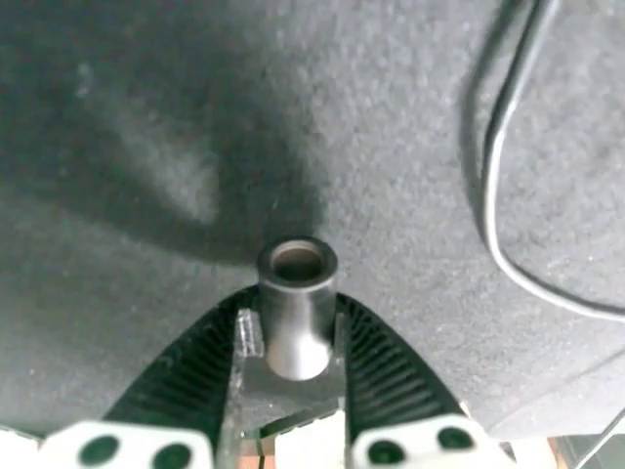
Give the depth of the dark grey sleeve at [298, 294] relative to the camera. Give it in m. Roughly is fine.
0.10 m
Estimate depth: the spot at pixel [586, 282]. Give it in m. Roughly is fine.
0.15 m
The spot at pixel [587, 260] is how far from the camera? Give it in m. Roughly is fine.
0.14 m
Depth of the spot at pixel [259, 160] from the viewer? Give it in m. Roughly is fine.
0.11 m
In this photo, does the spot at pixel [375, 60] lie less than 0.2 m from the point the shot was taken from?
yes
how much further back is the spot at pixel [535, 395] compared to the spot at pixel [300, 368]
Give it in m. Roughly is fine.
0.11 m
How far would I have to move to get from the dark grey sleeve at [298, 294] to the spot at pixel [259, 160] in a straight line? Give it in m. Roughly is fine.
0.03 m
